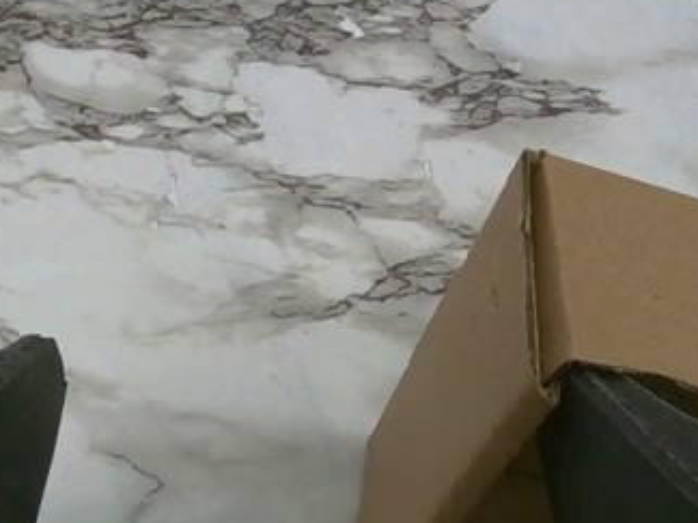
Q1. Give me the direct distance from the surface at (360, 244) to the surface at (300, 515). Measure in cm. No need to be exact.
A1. Around 8 cm.

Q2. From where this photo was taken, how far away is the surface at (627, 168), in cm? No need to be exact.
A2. Around 29 cm.

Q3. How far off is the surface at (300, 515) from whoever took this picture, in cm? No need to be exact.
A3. Around 21 cm.

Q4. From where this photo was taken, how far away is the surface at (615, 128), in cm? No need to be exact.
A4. Around 30 cm.

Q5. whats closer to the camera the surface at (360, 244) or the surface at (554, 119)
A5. The surface at (360, 244).

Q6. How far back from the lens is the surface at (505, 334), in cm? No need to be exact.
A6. Around 14 cm.

